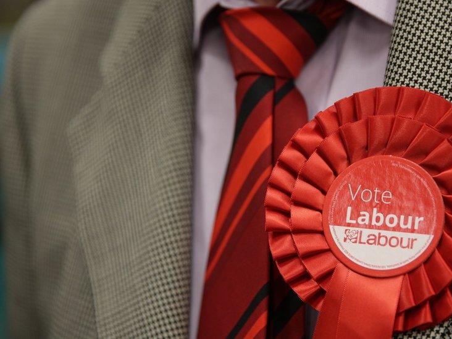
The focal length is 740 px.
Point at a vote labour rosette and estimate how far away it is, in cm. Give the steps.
Position in the image: (386, 211)
Edge pixels: (323, 337), (443, 100)
Size in the image = sqrt((443 - 323)**2 + (337 - 100)**2) = 266 px
True size ~ 12.0 cm
Depth = focal length * true size / size in the image = 740 * 12.0 / 266 = 33.4 cm
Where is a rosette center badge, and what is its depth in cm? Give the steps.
Position in the image: (383, 216)
Edge pixels: (346, 264), (420, 168)
Size in the image = sqrt((420 - 346)**2 + (264 - 168)**2) = 121 px
True size ~ 5.5 cm
Depth = focal length * true size / size in the image = 740 * 5.5 / 121 = 33.6 cm
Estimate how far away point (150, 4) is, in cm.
46.2
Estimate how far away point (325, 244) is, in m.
0.336
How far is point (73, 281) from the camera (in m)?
0.448
